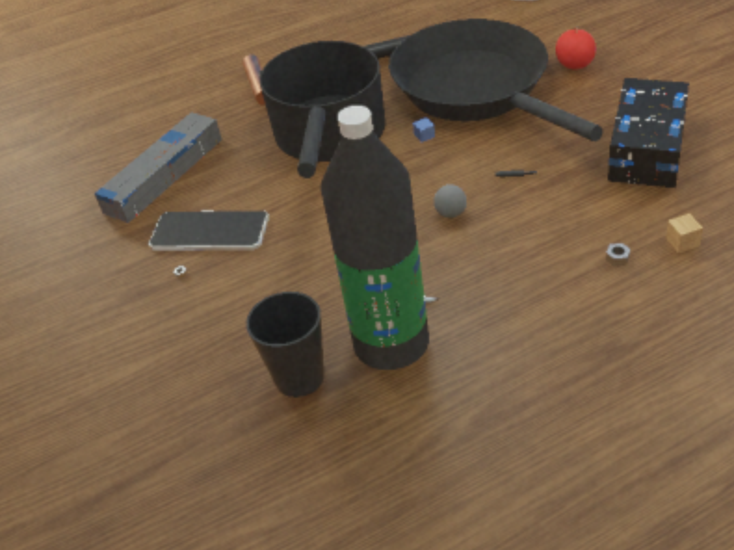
Which lies at the greater depth: the point at column 474, row 43 or the phone at pixel column 209, row 231? Answer: point at column 474, row 43
Check whether the pot at pixel column 318, row 84 lies at a greater depth than the bottle at pixel column 376, row 246. (Y/N) Answer: Y
What is the distance between the camera and the box at pixel column 647, row 132? Report lengths in m. Digits only. Answer: 1.21
Range to the point at column 645, row 56? Report lengths in m. Digits only. Answer: 1.45
Which of the point at column 110, row 448 and the point at column 439, row 244 is the camera farther from? Answer: point at column 439, row 244
Camera-to-point at column 367, row 10 range? Report lengths in m. Digits only. Answer: 1.65
